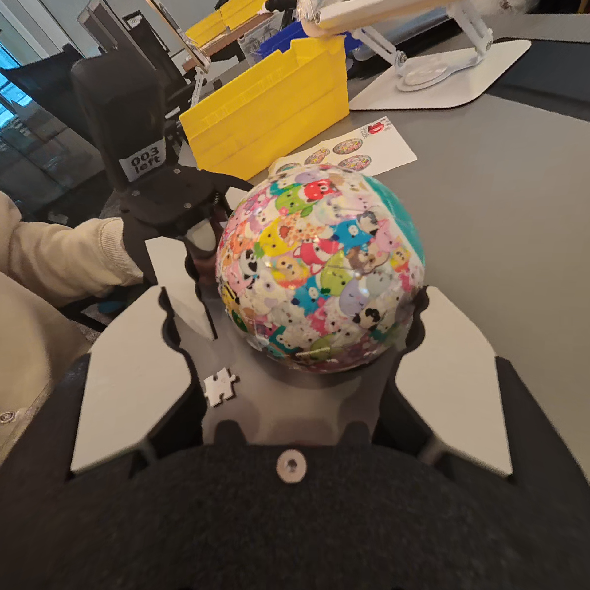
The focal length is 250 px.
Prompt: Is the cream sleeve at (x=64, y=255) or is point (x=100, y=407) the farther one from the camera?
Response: The cream sleeve at (x=64, y=255)

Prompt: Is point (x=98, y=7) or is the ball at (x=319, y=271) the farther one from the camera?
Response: Point (x=98, y=7)

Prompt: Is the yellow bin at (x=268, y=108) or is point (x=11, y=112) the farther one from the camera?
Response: Point (x=11, y=112)

